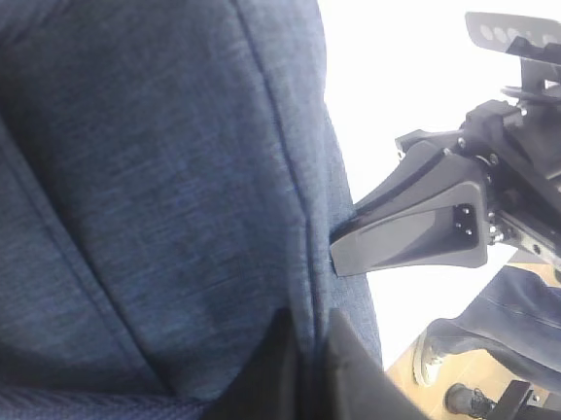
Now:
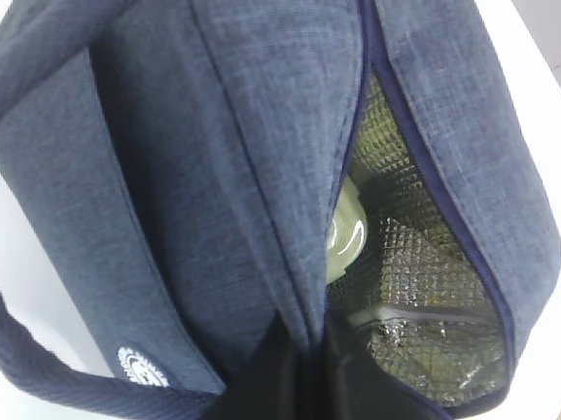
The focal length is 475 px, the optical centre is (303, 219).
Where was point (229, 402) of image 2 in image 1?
on the gripper
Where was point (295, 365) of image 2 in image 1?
on the gripper
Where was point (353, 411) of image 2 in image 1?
on the gripper
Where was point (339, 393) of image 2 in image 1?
on the gripper
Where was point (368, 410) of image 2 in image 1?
on the gripper
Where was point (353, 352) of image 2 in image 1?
on the gripper
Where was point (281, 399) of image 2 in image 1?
on the gripper
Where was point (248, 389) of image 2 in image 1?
on the gripper
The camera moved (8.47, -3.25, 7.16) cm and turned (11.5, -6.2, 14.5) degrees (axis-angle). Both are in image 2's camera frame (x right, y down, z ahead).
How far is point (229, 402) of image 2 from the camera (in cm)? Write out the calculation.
In image 1: it moves with the camera, so can't triangulate
Depth by eye ≈ 7.8 cm
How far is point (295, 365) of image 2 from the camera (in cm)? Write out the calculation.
In image 1: it moves with the camera, so can't triangulate
Depth by eye ≈ 9.1 cm
